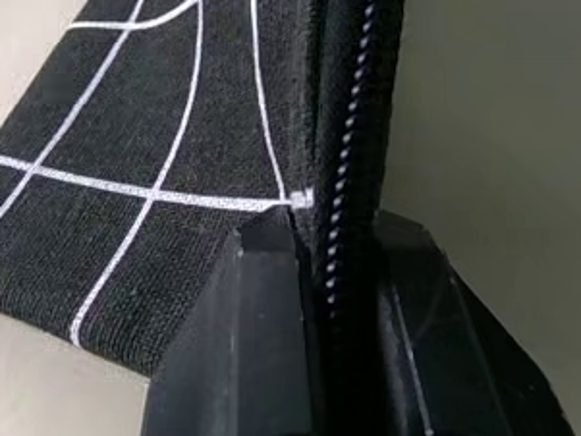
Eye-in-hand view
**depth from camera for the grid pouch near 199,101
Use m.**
0.139 metres.

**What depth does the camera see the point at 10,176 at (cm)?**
15.9 centimetres.

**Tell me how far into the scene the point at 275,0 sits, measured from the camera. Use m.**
0.120 metres.

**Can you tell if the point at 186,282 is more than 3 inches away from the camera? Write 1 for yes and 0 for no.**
1

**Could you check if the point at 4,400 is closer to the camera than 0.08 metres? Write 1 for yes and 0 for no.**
0

